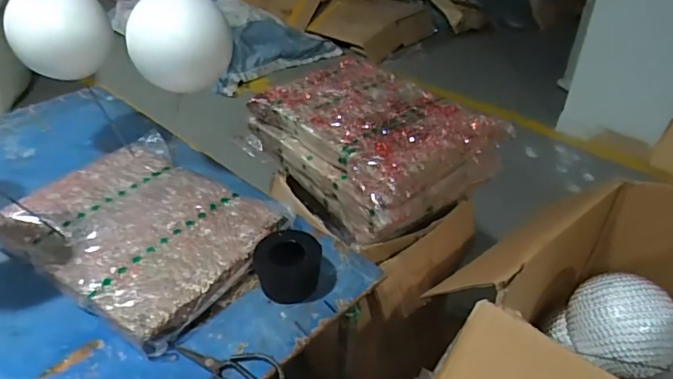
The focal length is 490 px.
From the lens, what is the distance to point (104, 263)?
0.866m

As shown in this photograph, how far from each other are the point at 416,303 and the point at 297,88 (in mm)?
636

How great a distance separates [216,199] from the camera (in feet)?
3.319

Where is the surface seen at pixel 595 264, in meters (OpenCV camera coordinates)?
(0.704, 0.204, 1.322)

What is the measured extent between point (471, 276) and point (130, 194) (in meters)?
0.808

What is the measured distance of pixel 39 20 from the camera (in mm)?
1037

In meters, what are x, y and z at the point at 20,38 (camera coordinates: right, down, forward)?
(-0.666, -0.318, 1.024)

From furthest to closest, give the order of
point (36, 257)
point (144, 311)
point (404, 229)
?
point (404, 229), point (36, 257), point (144, 311)

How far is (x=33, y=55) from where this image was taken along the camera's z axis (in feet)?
3.427

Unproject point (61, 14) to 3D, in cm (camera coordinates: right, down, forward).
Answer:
(-59.9, -38.1, 105.9)

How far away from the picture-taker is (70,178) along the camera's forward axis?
3.658 ft

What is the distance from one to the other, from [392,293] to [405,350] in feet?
1.468

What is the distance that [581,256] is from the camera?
1.259 metres

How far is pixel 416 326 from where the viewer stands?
1442mm

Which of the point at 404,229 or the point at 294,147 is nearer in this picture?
the point at 404,229

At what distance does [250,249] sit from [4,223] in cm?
53.2

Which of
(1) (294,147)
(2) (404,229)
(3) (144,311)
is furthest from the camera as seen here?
(1) (294,147)

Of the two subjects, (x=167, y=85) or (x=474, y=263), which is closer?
(x=167, y=85)

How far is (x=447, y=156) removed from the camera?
3.431ft

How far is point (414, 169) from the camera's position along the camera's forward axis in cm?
99.3

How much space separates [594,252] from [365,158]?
28.13 inches

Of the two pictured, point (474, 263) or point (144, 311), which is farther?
point (474, 263)

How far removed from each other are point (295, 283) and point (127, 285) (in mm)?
282
